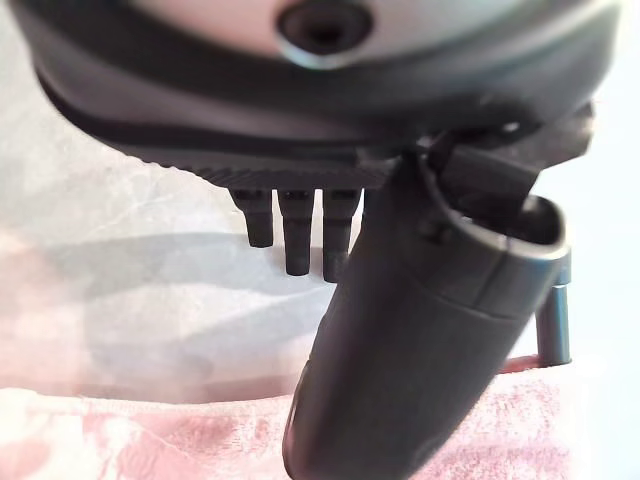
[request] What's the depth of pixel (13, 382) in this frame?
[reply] Around 0.20 m
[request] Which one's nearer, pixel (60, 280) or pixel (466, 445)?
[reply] Pixel (466, 445)
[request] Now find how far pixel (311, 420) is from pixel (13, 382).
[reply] Around 0.24 m
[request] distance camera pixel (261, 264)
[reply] Around 0.20 m
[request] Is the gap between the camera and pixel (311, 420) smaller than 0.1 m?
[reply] Yes
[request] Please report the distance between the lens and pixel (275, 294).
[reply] Around 0.20 m
